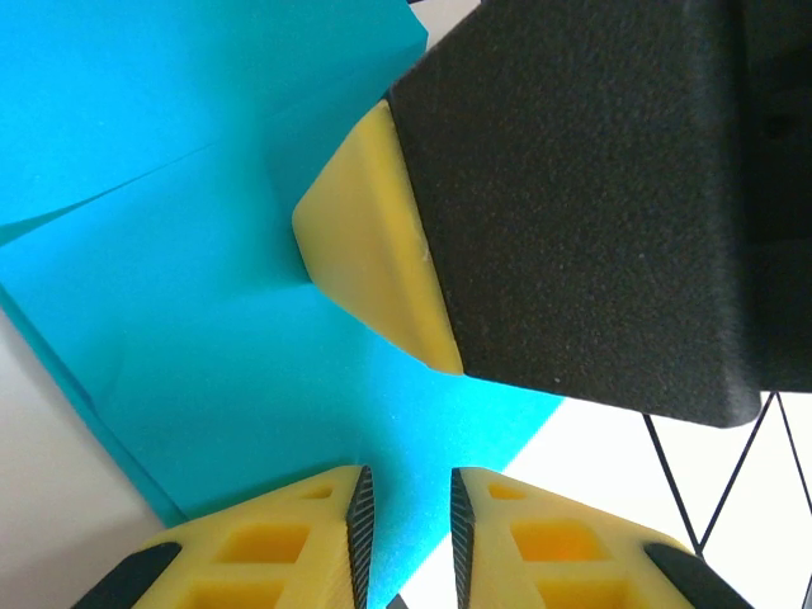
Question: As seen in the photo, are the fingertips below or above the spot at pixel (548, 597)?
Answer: Above.

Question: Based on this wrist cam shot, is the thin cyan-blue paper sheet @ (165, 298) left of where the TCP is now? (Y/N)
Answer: Y.

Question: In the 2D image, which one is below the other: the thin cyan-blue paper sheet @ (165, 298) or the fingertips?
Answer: The fingertips.

